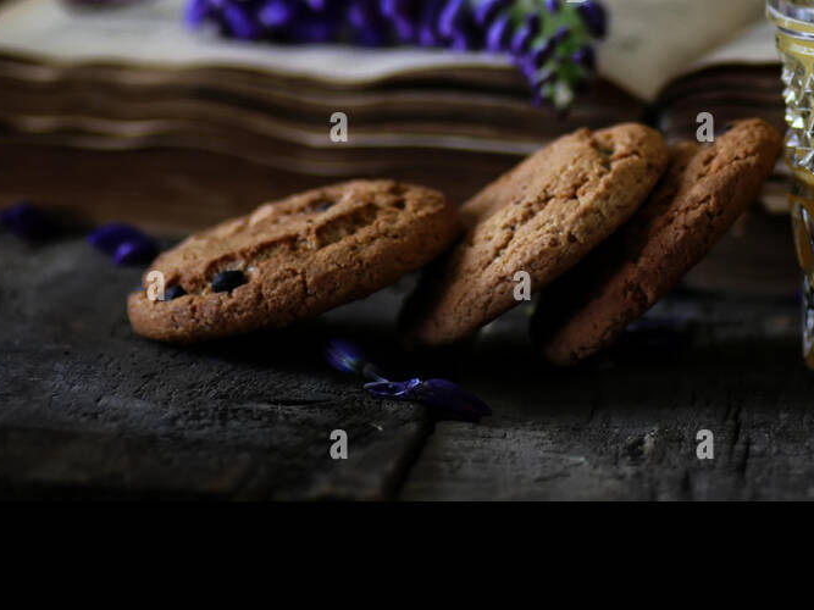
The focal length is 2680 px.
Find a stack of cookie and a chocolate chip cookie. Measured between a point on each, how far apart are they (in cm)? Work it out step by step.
Stack of cookie: at (475, 249), depth ≈ 49.9 cm
Chocolate chip cookie: at (292, 260), depth ≈ 49.7 cm
Offset in the image plane ≈ 3.4 cm
Depth offset = 49.9 − 49.7 = 0.2 cm
Total distance = √(offset in the image plane² + depth offset²) = √(3.4² + 0.2²) = 3.4 cm
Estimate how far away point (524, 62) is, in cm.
54.6
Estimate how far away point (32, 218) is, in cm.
59.1
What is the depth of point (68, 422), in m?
0.483
